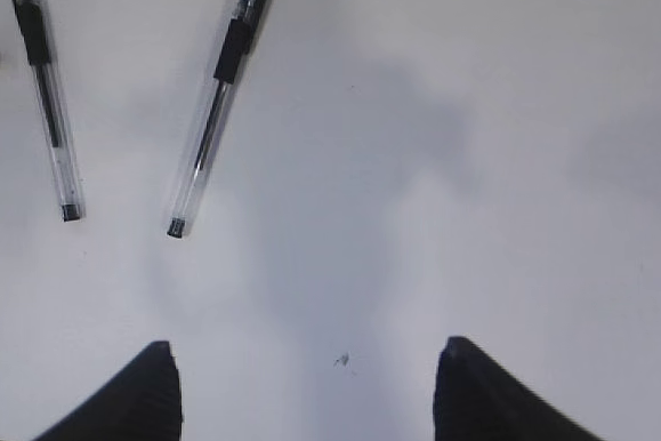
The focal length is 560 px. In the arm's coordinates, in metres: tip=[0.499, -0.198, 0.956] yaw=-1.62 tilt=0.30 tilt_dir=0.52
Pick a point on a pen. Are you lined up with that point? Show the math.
Pen: pixel (251, 5)
Spot straight below the gripper: (350, 232)
Gap right in the picture ≈ -0.049 m
Gap up in the picture ≈ 0.110 m
Picture right, in the arm's axes = (cos(yaw), sin(yaw)) = (cos(-1.62), sin(-1.62)) = (-0.049, -0.999)
Picture up, in the arm's axes = (-sin(yaw), cos(yaw)) = (0.999, -0.049)
Move = gap right · picture right + gap up · picture up = -0.049 · (-0.049, -0.999) + 0.110 · (0.999, -0.049) = (0.112, 0.044) m
New position = tip + move = (0.499, -0.198) + (0.112, 0.044) = (0.611, -0.154) m
Length of the move = √(0.112² + 0.044²) = 0.120 m
Lined up (within 0.02 m)? 0.120 ≥ 0.02, so no
